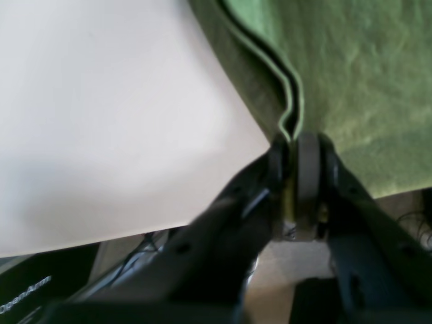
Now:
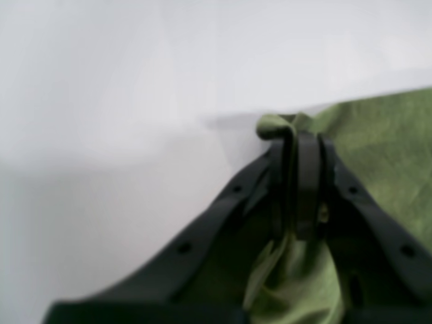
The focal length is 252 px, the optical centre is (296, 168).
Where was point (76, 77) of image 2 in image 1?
out of view
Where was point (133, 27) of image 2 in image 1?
out of view
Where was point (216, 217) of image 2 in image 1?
on the gripper
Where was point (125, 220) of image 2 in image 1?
out of view
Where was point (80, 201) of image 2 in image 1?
out of view
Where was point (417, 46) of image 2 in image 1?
out of view
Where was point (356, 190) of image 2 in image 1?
on the gripper
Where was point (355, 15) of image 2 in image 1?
out of view
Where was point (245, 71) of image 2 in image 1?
out of view
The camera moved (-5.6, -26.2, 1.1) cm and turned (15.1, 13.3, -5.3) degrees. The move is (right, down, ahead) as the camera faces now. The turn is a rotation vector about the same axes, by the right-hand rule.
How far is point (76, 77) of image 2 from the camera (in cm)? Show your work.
In image 1: out of view, so can't triangulate
Estimated depth: about 12.2 cm
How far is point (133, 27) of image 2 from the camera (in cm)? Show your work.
In image 1: out of view, so can't triangulate
Estimated depth: about 12.4 cm
